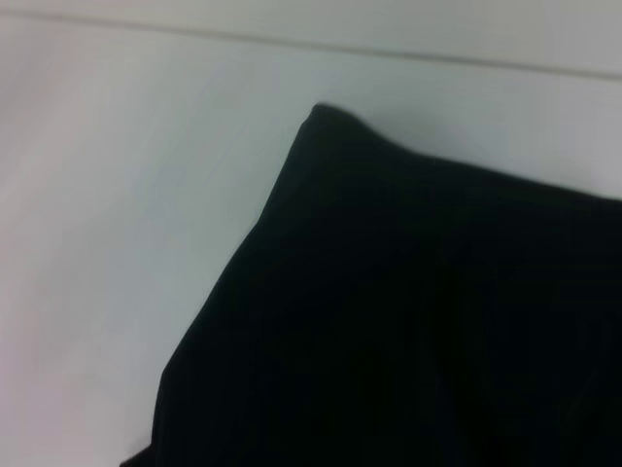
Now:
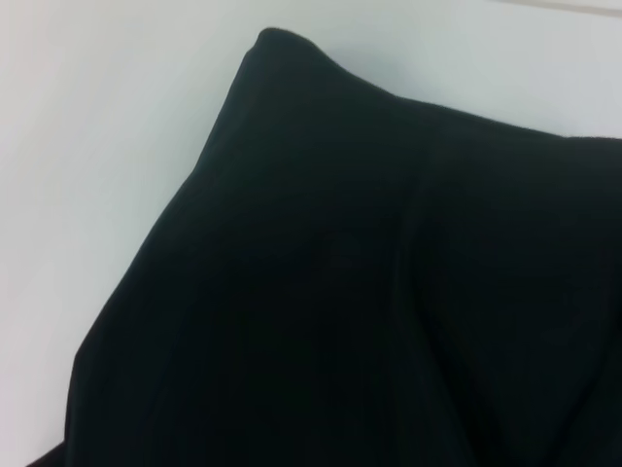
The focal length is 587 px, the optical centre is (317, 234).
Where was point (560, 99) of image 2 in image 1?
[584, 153]
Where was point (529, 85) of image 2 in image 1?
[556, 140]
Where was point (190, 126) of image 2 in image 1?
[257, 177]
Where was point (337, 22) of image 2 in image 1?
[385, 84]
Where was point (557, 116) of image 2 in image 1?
[581, 169]
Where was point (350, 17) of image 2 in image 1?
[396, 79]
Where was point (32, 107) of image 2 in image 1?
[127, 160]
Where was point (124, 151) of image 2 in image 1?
[202, 198]
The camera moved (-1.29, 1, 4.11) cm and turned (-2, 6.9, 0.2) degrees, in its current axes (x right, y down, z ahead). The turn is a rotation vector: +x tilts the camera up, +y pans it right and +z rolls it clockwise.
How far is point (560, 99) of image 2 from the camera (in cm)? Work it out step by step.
Same point in image 1: (584, 153)
Lens distortion: small
Without the rotation = (584, 153) rotated by (2, -6.9, -0.2) degrees = (504, 135)
Parallax in x = 504 - 560 = -56 px
Pixels from centre = 504 - 317 = 187 px
Depth = (focal length · move right - pixels from centre · move ahead) / parallax = (587 · (-1.29) - 187 · 4.11) / (-56) = (-757.23 - 768.57) / (-56) = -1525.8 / (-56) = 27.2 cm
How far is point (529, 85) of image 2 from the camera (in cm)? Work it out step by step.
Same point in image 1: (556, 140)
Lens distortion: small
Without the rotation = (556, 140) rotated by (2, -6.9, -0.2) degrees = (478, 122)
Parallax in x = 478 - 529 = -51 px
Pixels from centre = 478 - 317 = 161 px
Depth = (focal length · move right - pixels from centre · move ahead) / parallax = (587 · (-1.29) - 161 · 4.11) / (-51) = (-757.23 - 661.71) / (-51) = -1418.94 / (-51) = 27.8 cm
